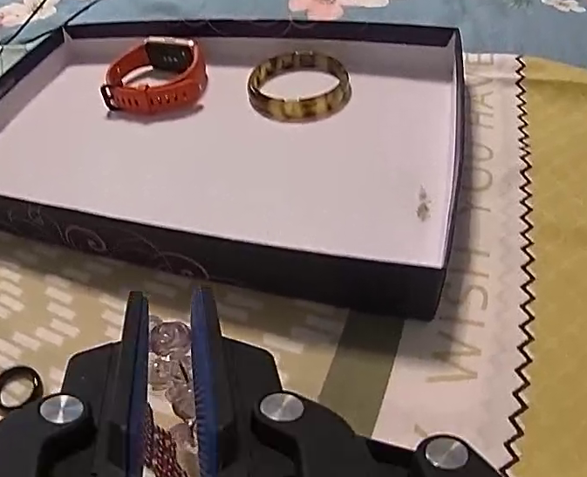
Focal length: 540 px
measured depth of pixel (28, 377):
0.20 m.
pixel (214, 426) range from camera:
0.08 m.
pixel (547, 283) distance to camera:
0.21 m.
depth to pixel (499, 426):
0.17 m.
distance camera to pixel (578, 40):
0.49 m.
depth of pixel (299, 363):
0.20 m.
